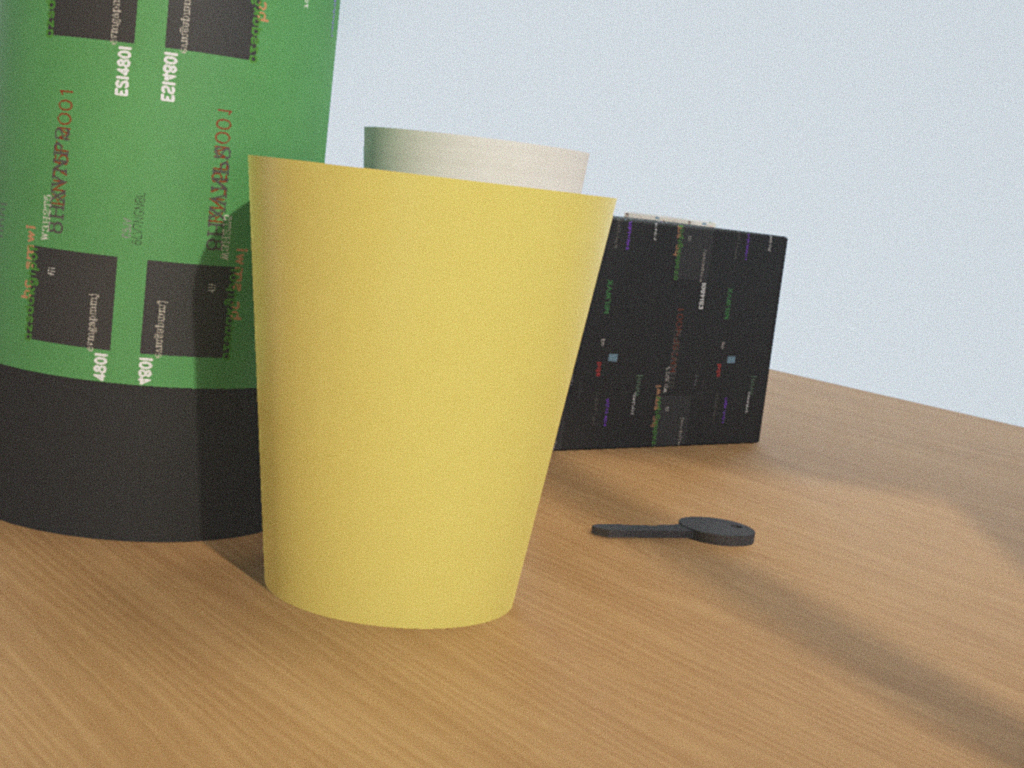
Question: Depth-wise, how much farther is the key at pixel <685, 529> than the cup at pixel <410, 382>?
Answer: 133 mm.

Question: How far back from the lens is the spot at pixel <365, 394>?
Answer: 301 mm.

Question: What is the distance between the camera and the spot at pixel <58, 326>?
Answer: 350 mm.

Question: Depth estimate for the spot at pixel <491, 602>, please.
Answer: 325 mm.

Question: I'd like to know which is nearer the camera: the spot at pixel <538, 180> or the spot at pixel <153, 391>.
Answer: The spot at pixel <153, 391>.

Question: What's the depth of the spot at pixel <584, 167> in this frame?
Answer: 425 mm.

